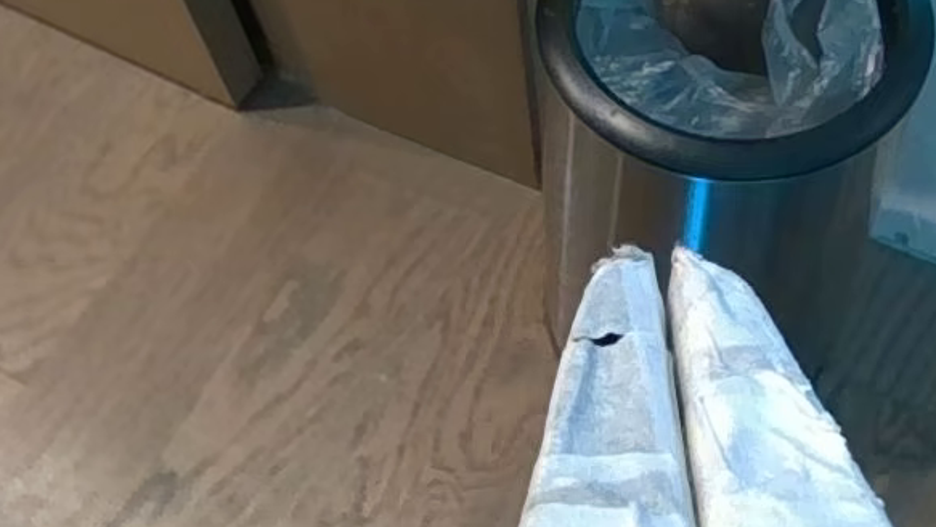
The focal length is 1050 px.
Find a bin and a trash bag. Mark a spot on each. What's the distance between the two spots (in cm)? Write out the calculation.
Bin: at (657, 185), depth ≈ 52.4 cm
Trash bag: at (756, 97), depth ≈ 55.7 cm
Offset in the image plane ≈ 7.7 cm
Depth offset = 55.7 − 52.4 = 3.3 cm
Straight-line distance = √(offset in the image plane² + depth offset²) = √(7.7² + 3.3²) = 8.4 cm
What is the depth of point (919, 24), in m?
0.533
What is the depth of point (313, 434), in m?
0.789
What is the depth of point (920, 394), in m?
0.789
